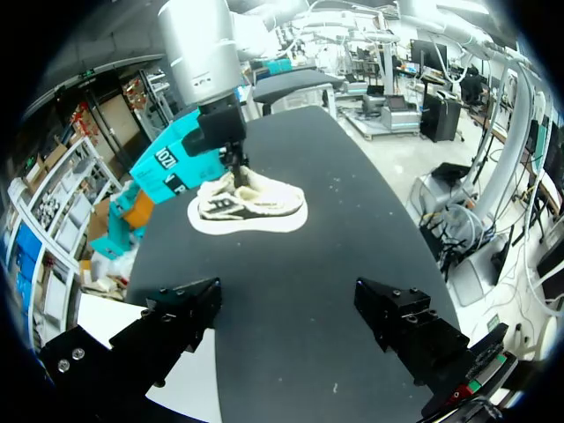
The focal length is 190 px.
1. How do the surface at (x=272, y=265) and the teal box at (x=167, y=163) compare, which is closer to the camera? Reply in plain English.
The surface at (x=272, y=265) is closer to the camera.
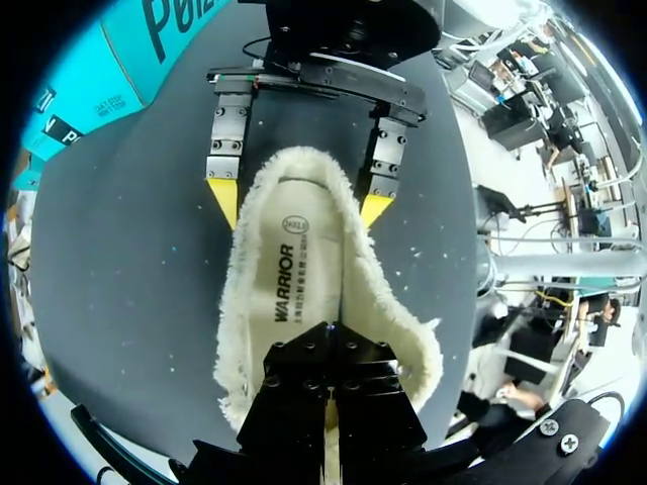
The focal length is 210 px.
2. How do the insole at (x=304, y=284) and the surface at (x=310, y=386) compare, which is closer to the camera? Reply in plain English.
The surface at (x=310, y=386) is closer to the camera.
